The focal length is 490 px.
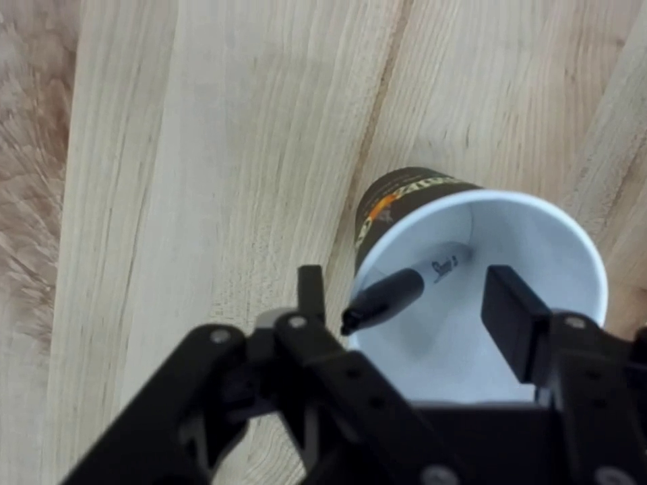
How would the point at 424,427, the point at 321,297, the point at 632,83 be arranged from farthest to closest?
the point at 632,83
the point at 321,297
the point at 424,427

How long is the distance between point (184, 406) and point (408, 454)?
42mm

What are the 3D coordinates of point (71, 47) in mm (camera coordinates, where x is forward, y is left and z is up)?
(228, 117, 91)

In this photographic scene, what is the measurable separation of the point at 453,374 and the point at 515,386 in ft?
0.08

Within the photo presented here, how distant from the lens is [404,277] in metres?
0.18

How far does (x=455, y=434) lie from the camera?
3.48 inches

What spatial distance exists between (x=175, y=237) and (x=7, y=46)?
116 millimetres

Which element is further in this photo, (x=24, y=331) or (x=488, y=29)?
(x=24, y=331)

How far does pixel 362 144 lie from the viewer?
0.25 metres

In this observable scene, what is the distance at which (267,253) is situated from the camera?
0.27 m

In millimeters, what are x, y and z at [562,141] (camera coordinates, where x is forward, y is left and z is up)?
(263, -126, 54)

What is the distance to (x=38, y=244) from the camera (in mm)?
261

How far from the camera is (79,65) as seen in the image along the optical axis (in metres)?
0.23

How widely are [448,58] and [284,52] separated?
8.0 cm

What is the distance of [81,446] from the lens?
30.9cm

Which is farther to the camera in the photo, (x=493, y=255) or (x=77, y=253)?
(x=77, y=253)

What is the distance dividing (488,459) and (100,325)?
0.821 feet

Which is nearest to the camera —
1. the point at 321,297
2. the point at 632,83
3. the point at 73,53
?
the point at 321,297

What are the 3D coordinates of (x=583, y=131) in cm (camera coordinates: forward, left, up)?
(26.2, -13.7, 5.9)

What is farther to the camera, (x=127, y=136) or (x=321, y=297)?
(x=127, y=136)

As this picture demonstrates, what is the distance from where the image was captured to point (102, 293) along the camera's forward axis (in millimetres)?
273

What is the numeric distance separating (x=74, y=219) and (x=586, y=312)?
0.790 ft

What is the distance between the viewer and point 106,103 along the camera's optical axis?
0.781ft
